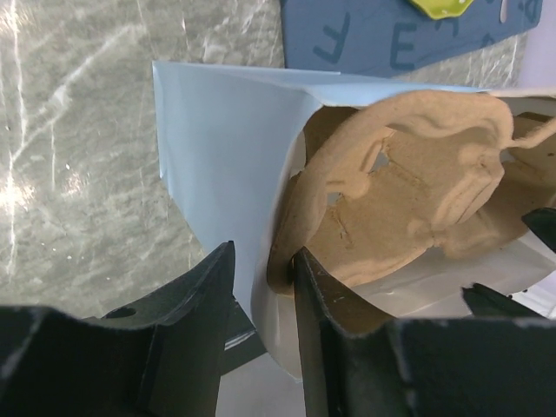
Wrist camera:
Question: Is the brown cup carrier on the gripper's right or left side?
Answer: right

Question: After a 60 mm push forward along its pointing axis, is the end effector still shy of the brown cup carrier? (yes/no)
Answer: no

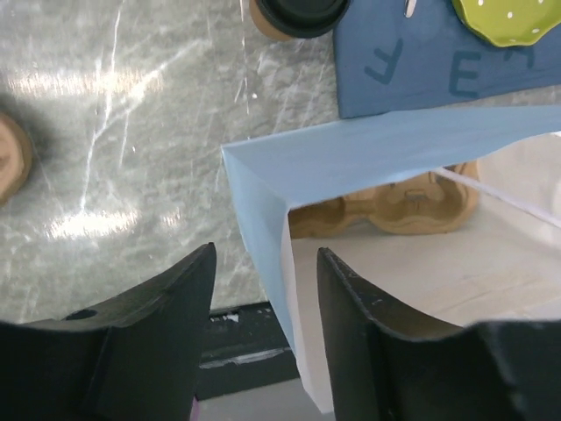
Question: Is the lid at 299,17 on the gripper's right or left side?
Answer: right

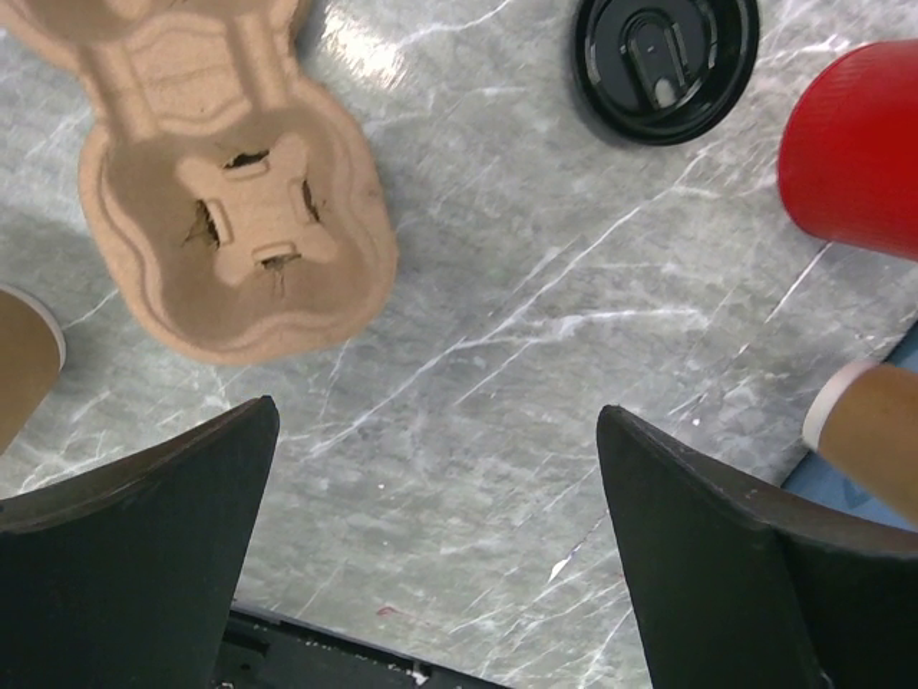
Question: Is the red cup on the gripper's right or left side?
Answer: right

